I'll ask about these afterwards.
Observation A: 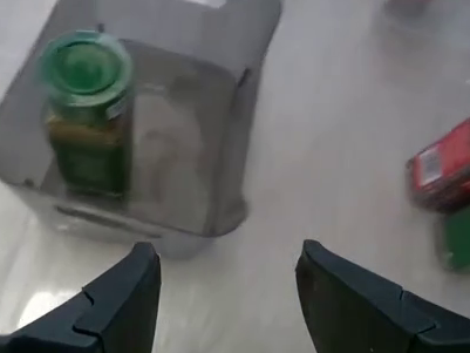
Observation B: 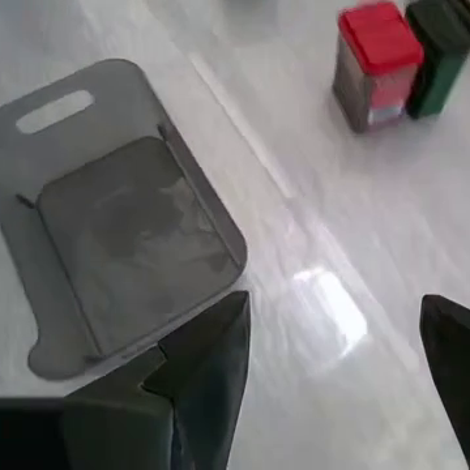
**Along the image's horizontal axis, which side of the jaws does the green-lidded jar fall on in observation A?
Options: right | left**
left

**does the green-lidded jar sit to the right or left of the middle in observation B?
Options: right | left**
right

